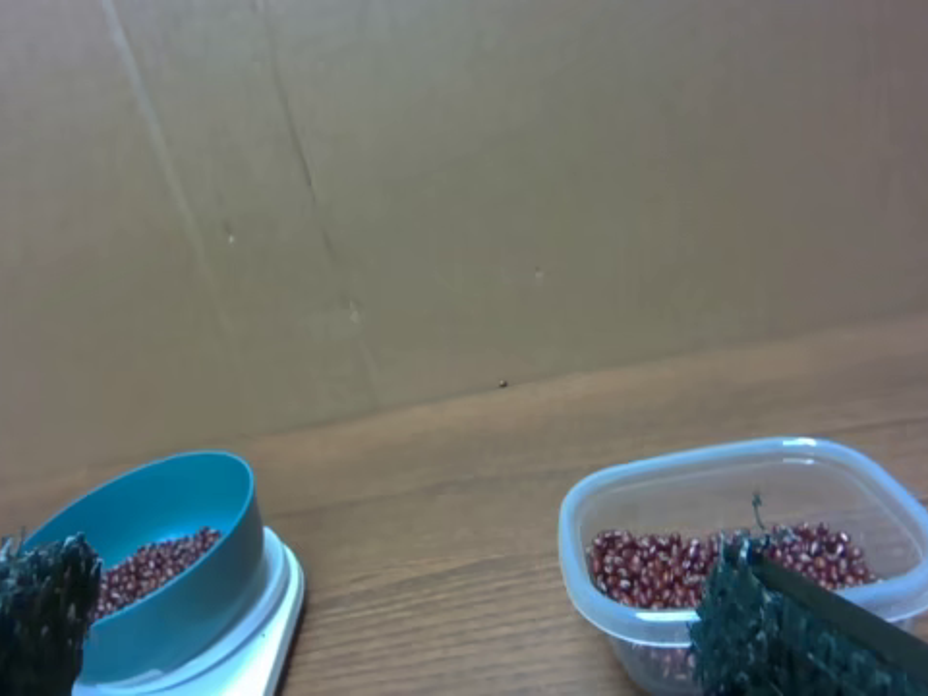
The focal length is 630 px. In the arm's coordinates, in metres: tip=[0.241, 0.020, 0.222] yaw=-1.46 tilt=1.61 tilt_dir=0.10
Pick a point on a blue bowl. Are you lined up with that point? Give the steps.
Blue bowl: at (186, 493)
Going straight down, the gripper lands: below the picture
Offset right in the picture ≈ -0.219 m
Offset up in the picture ≈ 0.314 m
Picture right, in the arm's axes = (cos(yaw), sin(yaw)) = (cos(-1.46), sin(-1.46)) = (0.111, -0.994)
Picture up, in the arm's axes = (-sin(yaw), cos(yaw)) = (0.994, 0.111)
Move = offset right × picture right + offset up × picture up = -0.219 × (0.111, -0.994) + 0.314 × (0.994, 0.111) = (0.288, 0.253) m
New position = tip + move = (0.241, 0.020) + (0.288, 0.253) = (0.529, 0.273) m
Length of the move = √(0.288² + 0.253²) = 0.383 m
Lined up (within 0.02 m)? 0.383 ≥ 0.02, so no
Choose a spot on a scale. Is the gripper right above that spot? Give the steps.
Scale: at (238, 666)
Going straight down, the gripper lands: below the picture
Offset right in the picture ≈ -0.165 m
Offset up in the picture ≈ 0.194 m
Picture right, in the arm's axes = (cos(yaw), sin(yaw)) = (cos(-1.46), sin(-1.46)) = (0.111, -0.994)
Picture up, in the arm's axes = (-sin(yaw), cos(yaw)) = (0.994, 0.111)
Move = offset right × picture right + offset up × picture up = -0.165 × (0.111, -0.994) + 0.194 × (0.994, 0.111) = (0.175, 0.186) m
New position = tip + move = (0.241, 0.020) + (0.175, 0.186) = (0.416, 0.206) m
Length of the move = √(0.175² + 0.186²) = 0.255 m
Lined up (within 0.02 m)? 0.255 ≥ 0.02, so no
